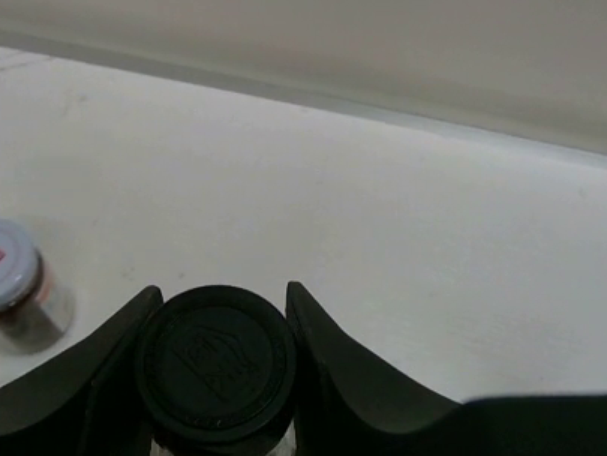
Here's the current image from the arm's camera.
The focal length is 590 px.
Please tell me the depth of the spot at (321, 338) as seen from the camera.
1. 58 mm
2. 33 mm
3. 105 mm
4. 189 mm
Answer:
3
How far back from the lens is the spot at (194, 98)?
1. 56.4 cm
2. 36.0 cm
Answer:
1
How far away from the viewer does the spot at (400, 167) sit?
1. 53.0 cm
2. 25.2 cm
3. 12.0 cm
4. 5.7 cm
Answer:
1
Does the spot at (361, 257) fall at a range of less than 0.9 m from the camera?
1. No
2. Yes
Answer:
2
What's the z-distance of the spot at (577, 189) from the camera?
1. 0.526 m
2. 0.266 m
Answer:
1
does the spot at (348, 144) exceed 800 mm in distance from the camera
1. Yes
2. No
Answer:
2
